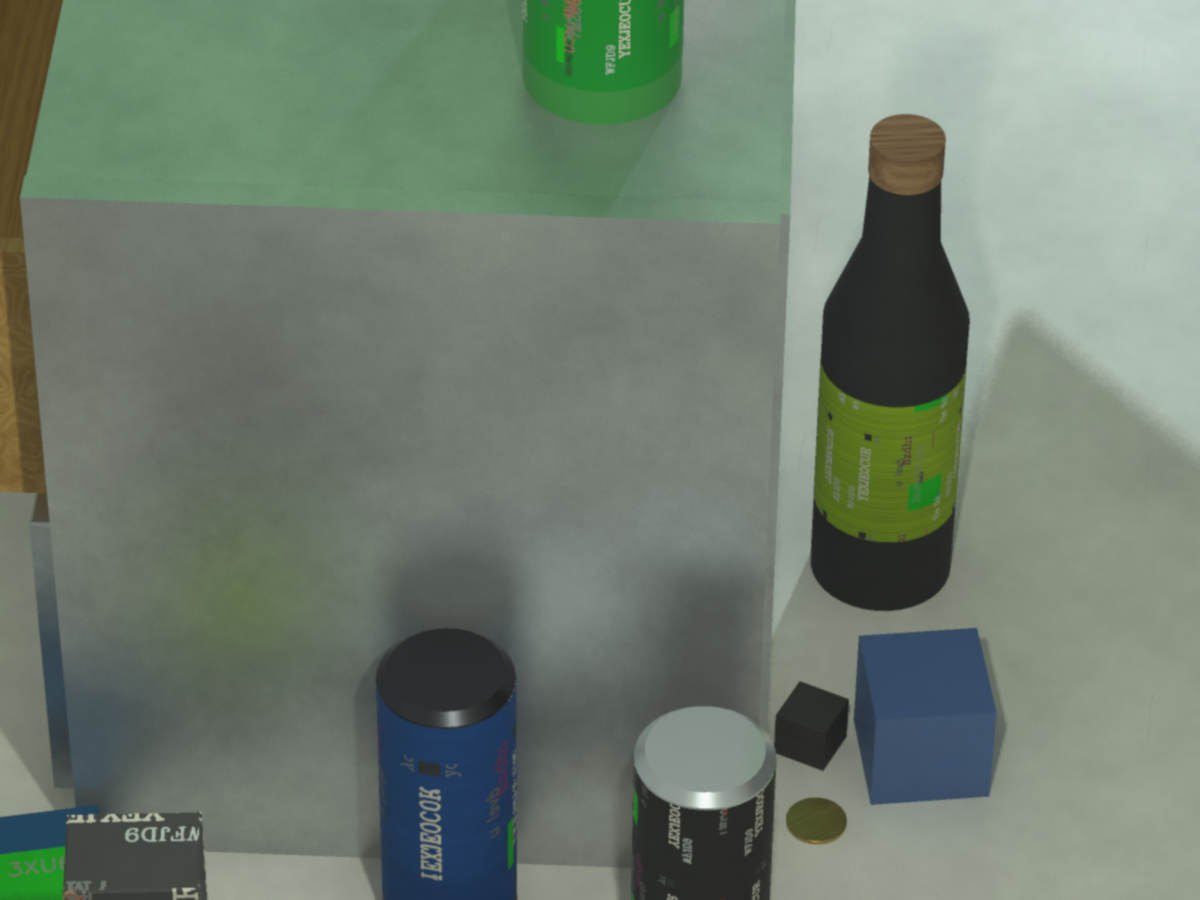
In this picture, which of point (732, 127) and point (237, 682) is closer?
point (732, 127)

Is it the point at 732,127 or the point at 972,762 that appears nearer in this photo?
the point at 732,127

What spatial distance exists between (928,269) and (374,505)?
27.0 cm

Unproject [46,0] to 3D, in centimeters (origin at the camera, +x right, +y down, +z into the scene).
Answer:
(-23.6, -19.2, 208.8)

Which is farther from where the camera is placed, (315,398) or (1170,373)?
(1170,373)

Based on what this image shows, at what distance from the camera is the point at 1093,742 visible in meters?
2.012

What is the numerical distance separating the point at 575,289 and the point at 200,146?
0.474ft

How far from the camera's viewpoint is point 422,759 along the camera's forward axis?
72.69 inches

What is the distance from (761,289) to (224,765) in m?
0.326

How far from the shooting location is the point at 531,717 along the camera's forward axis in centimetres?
190.3

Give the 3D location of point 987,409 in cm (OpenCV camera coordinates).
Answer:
(17.1, -1.8, 216.5)

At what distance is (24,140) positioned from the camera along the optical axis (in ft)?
6.619

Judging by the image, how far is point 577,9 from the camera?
5.711 feet

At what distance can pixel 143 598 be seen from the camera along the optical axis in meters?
1.869

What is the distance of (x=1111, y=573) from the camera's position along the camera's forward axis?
2.087m

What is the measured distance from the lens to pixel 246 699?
6.245 ft

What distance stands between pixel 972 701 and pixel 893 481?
0.109 meters
